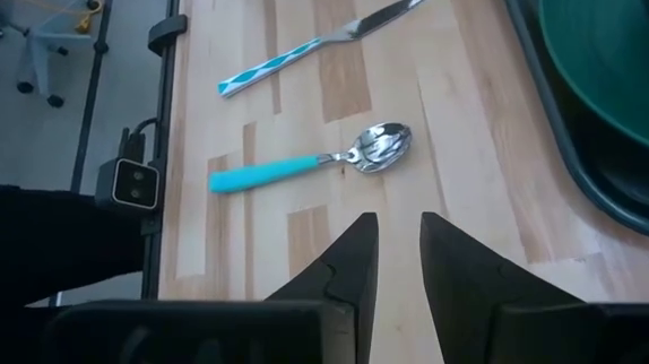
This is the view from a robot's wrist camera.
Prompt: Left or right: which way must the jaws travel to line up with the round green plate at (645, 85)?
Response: Right

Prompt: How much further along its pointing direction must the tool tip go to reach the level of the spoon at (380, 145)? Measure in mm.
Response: 180 millimetres

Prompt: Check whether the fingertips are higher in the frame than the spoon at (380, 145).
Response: Nope

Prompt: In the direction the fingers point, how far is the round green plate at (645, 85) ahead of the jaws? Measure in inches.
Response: 5.8 inches

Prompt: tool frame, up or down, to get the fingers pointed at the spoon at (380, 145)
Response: Down

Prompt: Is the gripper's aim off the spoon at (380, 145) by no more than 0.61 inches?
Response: Nope

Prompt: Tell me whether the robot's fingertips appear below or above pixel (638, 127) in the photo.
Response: Below

